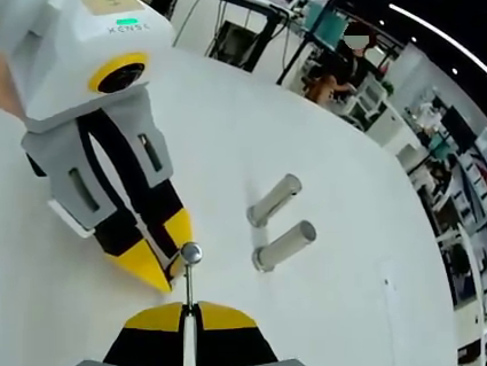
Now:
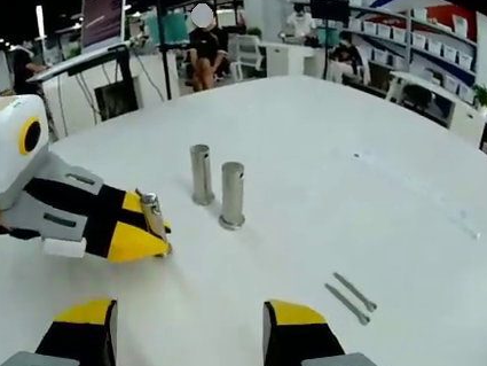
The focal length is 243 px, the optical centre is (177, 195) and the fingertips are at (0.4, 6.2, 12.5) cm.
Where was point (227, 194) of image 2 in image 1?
[282, 242]
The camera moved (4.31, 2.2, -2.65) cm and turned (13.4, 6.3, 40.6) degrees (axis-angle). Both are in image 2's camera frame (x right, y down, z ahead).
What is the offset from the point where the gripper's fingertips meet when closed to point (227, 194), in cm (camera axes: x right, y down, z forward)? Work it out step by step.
Match in image 1: (282, 242)
Lens distortion: too large to triangulate
Depth ≈ 21.3 cm
Right of the camera = (x - centre x) × depth / focal length = (227 - 177) × 21.3 / 243 = 4.4 cm
Down from the camera = (y - centre y) × depth / focal length = (194 - 195) × 21.3 / 243 = -0.1 cm
From the fingertips = (right, down, depth) - fingertips = (4.4, -0.1, 21.3) - (0.4, 6.2, 12.5) = (4.0, -6.3, 8.8) cm
Is that point where the fingertips would close? no
